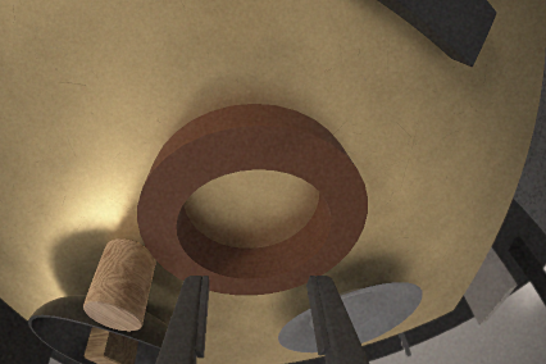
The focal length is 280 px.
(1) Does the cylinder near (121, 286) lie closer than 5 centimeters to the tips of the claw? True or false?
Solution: False
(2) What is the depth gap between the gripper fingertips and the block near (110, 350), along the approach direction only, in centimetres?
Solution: 1.0
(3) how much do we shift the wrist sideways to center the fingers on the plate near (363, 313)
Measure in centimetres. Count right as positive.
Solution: +11.4
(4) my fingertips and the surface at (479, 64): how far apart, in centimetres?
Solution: 16.2
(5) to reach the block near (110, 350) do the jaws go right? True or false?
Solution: False
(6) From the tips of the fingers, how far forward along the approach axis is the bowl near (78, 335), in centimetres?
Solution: 3.0
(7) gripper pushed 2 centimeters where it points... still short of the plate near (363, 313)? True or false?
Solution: True
